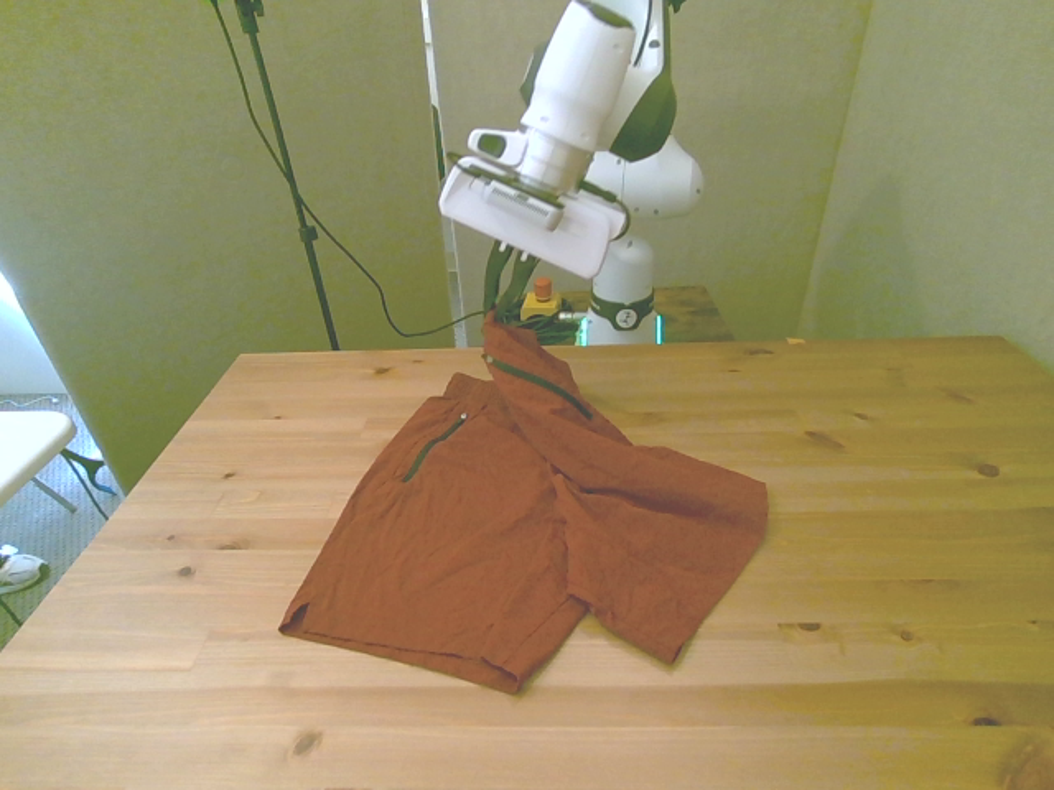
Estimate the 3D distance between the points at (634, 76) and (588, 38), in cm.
12.2
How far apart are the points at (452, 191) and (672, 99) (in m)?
0.274
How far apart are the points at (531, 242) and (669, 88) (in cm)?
23.8
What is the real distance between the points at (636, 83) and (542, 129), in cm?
14.6
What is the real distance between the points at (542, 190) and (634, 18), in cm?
30.3
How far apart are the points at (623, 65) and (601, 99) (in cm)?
4.0
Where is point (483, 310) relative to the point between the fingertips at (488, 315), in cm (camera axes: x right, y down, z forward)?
-0.5, -0.4, -1.3
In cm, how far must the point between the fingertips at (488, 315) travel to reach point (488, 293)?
3.2
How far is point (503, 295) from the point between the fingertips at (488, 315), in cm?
3.8
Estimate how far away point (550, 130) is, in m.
0.662
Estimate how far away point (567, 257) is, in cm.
72.8
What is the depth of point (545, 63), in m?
0.651
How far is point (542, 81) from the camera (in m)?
0.654
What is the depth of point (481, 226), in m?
0.740
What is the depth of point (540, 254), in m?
0.734
